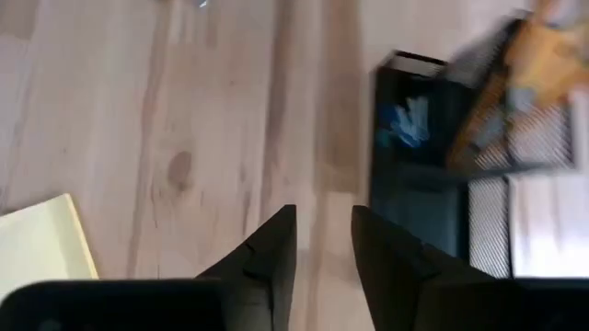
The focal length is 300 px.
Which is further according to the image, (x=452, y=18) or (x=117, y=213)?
(x=452, y=18)

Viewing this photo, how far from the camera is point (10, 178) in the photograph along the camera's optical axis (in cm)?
20.4

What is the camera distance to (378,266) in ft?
0.258

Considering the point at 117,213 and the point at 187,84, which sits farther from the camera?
the point at 187,84

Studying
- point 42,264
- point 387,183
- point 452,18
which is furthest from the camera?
point 452,18

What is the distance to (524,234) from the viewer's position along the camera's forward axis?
29.6 cm

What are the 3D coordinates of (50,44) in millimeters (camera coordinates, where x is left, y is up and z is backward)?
(188, 91, -222)

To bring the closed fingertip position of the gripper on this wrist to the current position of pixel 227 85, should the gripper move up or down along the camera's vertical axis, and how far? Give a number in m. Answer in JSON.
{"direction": "up", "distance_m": 0.085}

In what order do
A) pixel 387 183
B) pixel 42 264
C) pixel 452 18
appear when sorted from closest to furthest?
pixel 42 264, pixel 387 183, pixel 452 18

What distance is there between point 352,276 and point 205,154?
15.8cm

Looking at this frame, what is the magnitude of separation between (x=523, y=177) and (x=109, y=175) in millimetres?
382

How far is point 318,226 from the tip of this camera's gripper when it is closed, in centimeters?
14.5

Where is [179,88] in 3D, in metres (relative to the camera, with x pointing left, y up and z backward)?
(0.097, 0.062, -0.240)

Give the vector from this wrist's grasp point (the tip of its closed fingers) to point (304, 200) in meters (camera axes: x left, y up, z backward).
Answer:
(0.007, -0.011, -0.141)

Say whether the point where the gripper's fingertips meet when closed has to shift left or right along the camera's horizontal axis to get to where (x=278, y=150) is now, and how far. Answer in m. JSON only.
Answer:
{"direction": "left", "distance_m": 0.029}

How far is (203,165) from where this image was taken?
23.6 cm

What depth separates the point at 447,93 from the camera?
0.254m

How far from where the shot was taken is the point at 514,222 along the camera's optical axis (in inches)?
11.66

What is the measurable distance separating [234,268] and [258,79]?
217 mm

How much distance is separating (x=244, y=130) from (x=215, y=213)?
71mm

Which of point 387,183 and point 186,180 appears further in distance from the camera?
point 387,183

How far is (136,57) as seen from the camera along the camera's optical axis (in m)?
0.235

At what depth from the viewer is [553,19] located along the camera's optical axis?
19.0cm

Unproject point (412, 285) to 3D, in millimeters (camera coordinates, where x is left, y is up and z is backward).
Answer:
(-23, -25, -61)

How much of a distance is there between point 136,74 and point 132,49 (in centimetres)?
2.2

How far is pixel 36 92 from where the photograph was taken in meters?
0.215

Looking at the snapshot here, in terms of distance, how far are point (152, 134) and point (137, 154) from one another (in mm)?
18
